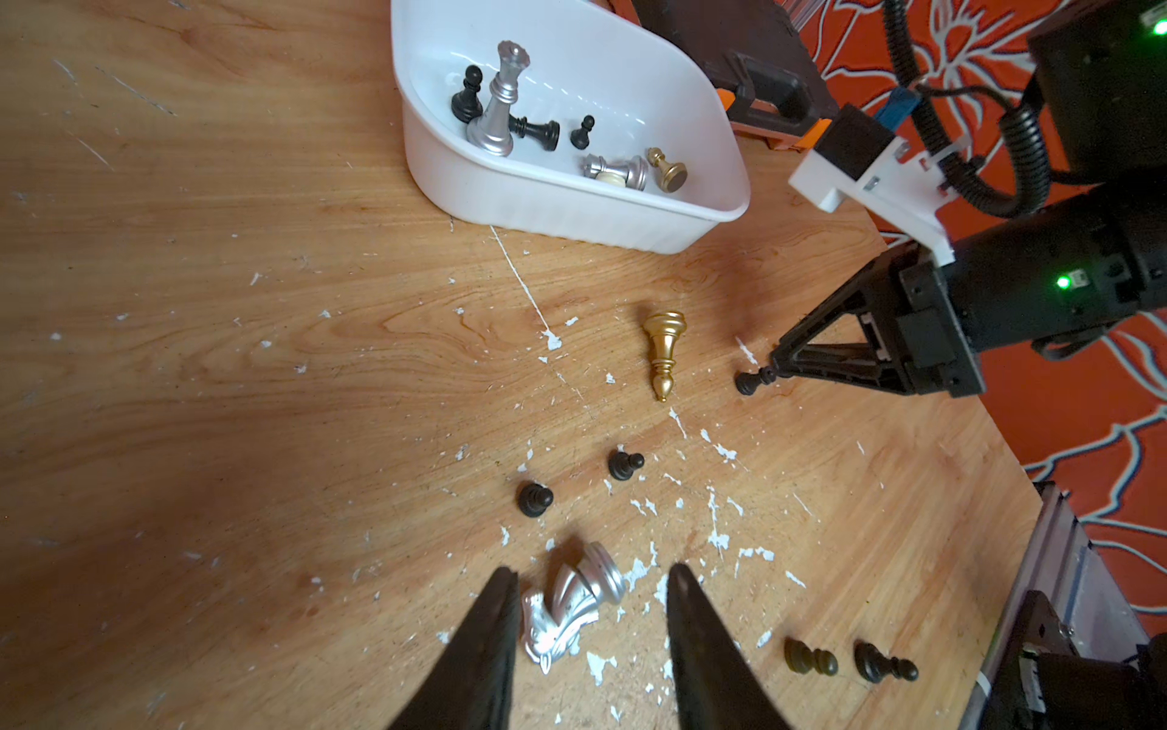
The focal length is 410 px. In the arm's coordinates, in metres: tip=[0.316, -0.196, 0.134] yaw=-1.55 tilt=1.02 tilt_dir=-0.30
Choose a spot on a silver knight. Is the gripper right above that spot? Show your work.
Silver knight: at (569, 605)
Where the gripper would land: (474, 582)
Error right in the picture ≈ 0.041 m
Error up in the picture ≈ -0.009 m
Picture right, in the arm's axes = (cos(yaw), sin(yaw)) = (cos(-1.55), sin(-1.55)) = (0.021, -1.000)
Picture up, in the arm's axes = (-sin(yaw), cos(yaw)) = (1.000, 0.021)
Move = error right * picture right + error up * picture up = 0.041 * (0.021, -1.000) + (-0.009) * (1.000, 0.021) = (-0.008, -0.041) m
Target = tip + move = (0.316, -0.196) + (-0.008, -0.041) = (0.308, -0.237) m
Distance to move = sqrt((-0.008)^2 + (-0.041)^2) = 0.042 m
Lined up (within 0.02 m)? 0.042 >= 0.02, so no
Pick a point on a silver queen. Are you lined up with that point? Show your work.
Silver queen: at (501, 100)
Where the gripper would land: (474, 582)
Error right in the picture ≈ -0.026 m (as if seen from straight overhead; perspective puts the point's pixel right of the landing spot)
Error up in the picture ≈ 0.244 m
Picture right, in the arm's axes = (cos(yaw), sin(yaw)) = (cos(-1.55), sin(-1.55)) = (0.021, -1.000)
Picture up, in the arm's axes = (-sin(yaw), cos(yaw)) = (1.000, 0.021)
Move = error right * picture right + error up * picture up = -0.026 * (0.021, -1.000) + 0.244 * (1.000, 0.021) = (0.243, 0.031) m
Target = tip + move = (0.316, -0.196) + (0.243, 0.031) = (0.559, -0.165) m
Distance to move = sqrt(0.243^2 + 0.031^2) = 0.245 m
Lined up (within 0.02 m)? 0.245 >= 0.02, so no
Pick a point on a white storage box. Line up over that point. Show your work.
White storage box: at (569, 213)
Where the gripper would land: (474, 582)
Error right in the picture ≈ 0.026 m
Error up in the picture ≈ 0.190 m
Picture right, in the arm's axes = (cos(yaw), sin(yaw)) = (cos(-1.55), sin(-1.55)) = (0.021, -1.000)
Picture up, in the arm's axes = (-sin(yaw), cos(yaw)) = (1.000, 0.021)
Move = error right * picture right + error up * picture up = 0.026 * (0.021, -1.000) + 0.190 * (1.000, 0.021) = (0.191, -0.022) m
Target = tip + move = (0.316, -0.196) + (0.191, -0.022) = (0.507, -0.218) m
Distance to move = sqrt(0.191^2 + (-0.022)^2) = 0.192 m
Lined up to begin with (within 0.02 m)? 0.192 >= 0.02, so no
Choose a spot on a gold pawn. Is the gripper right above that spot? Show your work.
Gold pawn: at (668, 171)
Where the gripper would land: (474, 582)
Error right in the picture ≈ 0.121 m
Error up in the picture ≈ 0.288 m
Picture right, in the arm's axes = (cos(yaw), sin(yaw)) = (cos(-1.55), sin(-1.55)) = (0.021, -1.000)
Picture up, in the arm's axes = (-sin(yaw), cos(yaw)) = (1.000, 0.021)
Move = error right * picture right + error up * picture up = 0.121 * (0.021, -1.000) + 0.288 * (1.000, 0.021) = (0.291, -0.115) m
Target = tip + move = (0.316, -0.196) + (0.291, -0.115) = (0.607, -0.311) m
Distance to move = sqrt(0.291^2 + (-0.115)^2) = 0.313 m
Lined up (within 0.02 m)? 0.313 >= 0.02, so no
